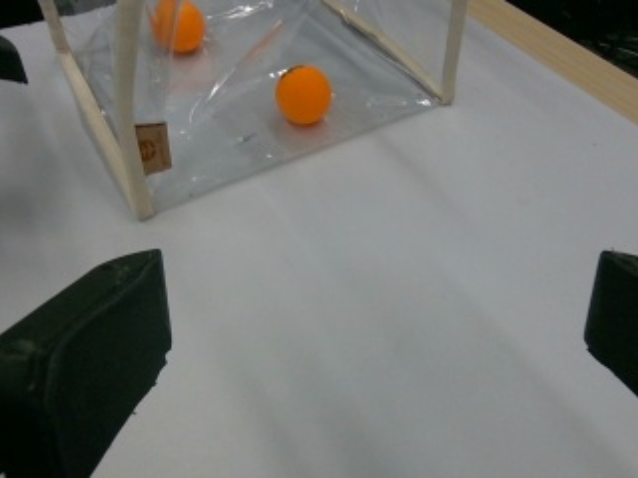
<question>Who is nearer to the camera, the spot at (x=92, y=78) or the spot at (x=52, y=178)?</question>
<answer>the spot at (x=52, y=178)</answer>
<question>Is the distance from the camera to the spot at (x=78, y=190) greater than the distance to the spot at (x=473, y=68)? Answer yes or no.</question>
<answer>no</answer>
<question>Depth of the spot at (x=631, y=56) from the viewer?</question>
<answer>approximately 147.8 centimetres</answer>
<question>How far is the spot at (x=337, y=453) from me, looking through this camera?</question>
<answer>approximately 19.3 centimetres</answer>
